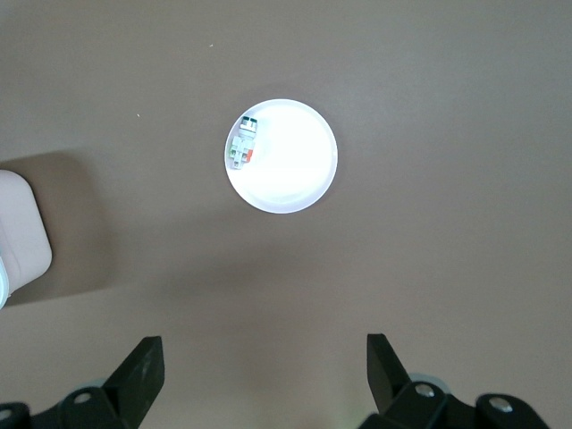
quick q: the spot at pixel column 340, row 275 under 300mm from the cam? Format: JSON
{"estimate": false}
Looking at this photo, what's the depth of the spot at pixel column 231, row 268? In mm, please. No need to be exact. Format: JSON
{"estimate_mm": 618}
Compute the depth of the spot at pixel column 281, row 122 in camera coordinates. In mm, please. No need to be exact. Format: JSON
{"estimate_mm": 569}
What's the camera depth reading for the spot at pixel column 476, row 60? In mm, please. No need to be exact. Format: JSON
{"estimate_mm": 543}
